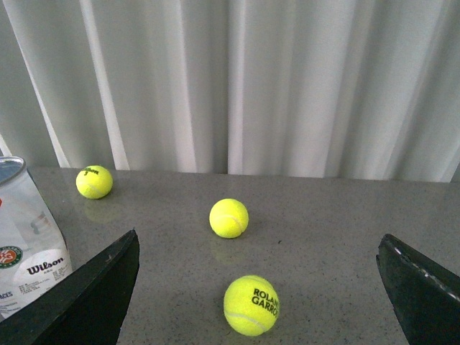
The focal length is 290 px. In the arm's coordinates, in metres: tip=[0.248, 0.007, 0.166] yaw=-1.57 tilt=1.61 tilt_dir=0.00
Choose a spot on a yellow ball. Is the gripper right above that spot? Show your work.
Yellow ball: at (251, 302)
Going straight down, the gripper lands: below the picture
Error right in the picture: about 0.010 m
Error up in the picture: about 0.137 m
Picture right, in the arm's axes = (cos(yaw), sin(yaw)) = (cos(-1.57), sin(-1.57)) = (0.001, -1.000)
Picture up, in the arm's axes = (-sin(yaw), cos(yaw)) = (1.000, 0.001)
Move = error right * picture right + error up * picture up = 0.010 * (0.001, -1.000) + 0.137 * (1.000, 0.001) = (0.137, -0.010) m
New position = tip + move = (0.248, 0.007) + (0.137, -0.010) = (0.385, -0.003) m
Length of the move = sqrt(0.137^2 + (-0.010)^2) = 0.137 m
Lined up (within 0.02 m)? 0.137 >= 0.02, so no
